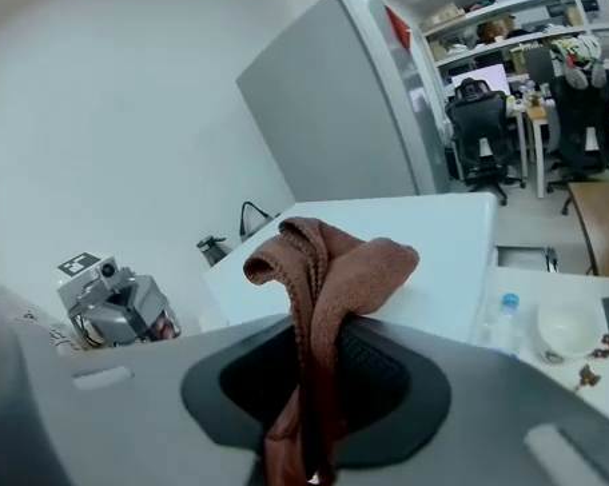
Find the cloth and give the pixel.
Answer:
(325,266)

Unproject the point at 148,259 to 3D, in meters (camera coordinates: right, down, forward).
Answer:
(-0.589, 0.078, 0.682)

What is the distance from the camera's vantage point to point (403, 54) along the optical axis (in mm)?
393

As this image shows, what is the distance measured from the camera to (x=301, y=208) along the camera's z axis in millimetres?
504

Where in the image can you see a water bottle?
[505, 317]

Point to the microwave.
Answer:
(434, 236)

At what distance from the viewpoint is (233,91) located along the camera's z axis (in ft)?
2.402

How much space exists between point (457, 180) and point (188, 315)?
2676mm

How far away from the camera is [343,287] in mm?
97

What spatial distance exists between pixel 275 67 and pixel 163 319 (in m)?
0.712

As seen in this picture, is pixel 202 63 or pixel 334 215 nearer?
pixel 334 215

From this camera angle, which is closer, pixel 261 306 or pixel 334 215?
pixel 261 306

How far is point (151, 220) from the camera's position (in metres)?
0.670

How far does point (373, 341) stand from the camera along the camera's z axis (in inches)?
3.01

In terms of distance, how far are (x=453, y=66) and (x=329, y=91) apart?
9.397 ft

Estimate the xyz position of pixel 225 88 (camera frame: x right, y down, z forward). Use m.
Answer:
(-0.368, -0.660, 0.711)

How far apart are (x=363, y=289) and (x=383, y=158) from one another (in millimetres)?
531

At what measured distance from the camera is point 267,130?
69.9cm

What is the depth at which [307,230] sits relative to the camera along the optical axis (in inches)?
4.43

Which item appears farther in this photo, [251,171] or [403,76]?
[251,171]
